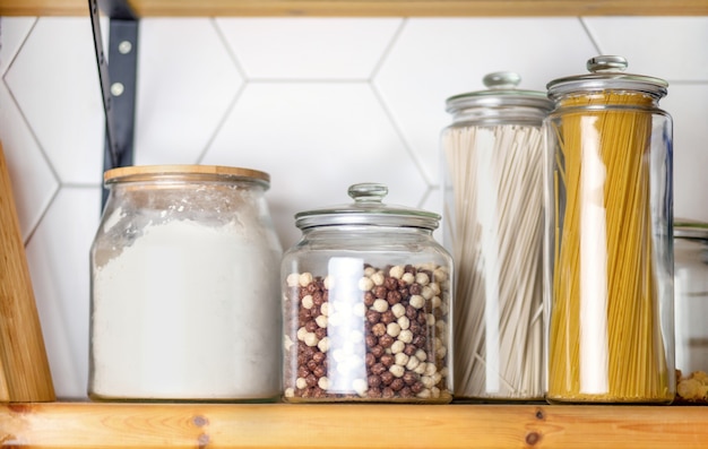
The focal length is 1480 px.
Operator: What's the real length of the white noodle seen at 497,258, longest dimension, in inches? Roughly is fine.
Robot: Maybe 9in.
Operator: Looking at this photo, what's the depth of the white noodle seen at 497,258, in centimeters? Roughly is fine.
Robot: 129cm.
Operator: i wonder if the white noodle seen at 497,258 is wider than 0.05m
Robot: yes
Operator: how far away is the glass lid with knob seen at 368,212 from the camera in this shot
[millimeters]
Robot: It's roughly 1251mm from the lens.
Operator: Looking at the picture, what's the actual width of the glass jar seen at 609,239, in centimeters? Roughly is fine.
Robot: Just about 10cm.
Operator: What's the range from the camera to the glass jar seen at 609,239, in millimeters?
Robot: 1210mm.
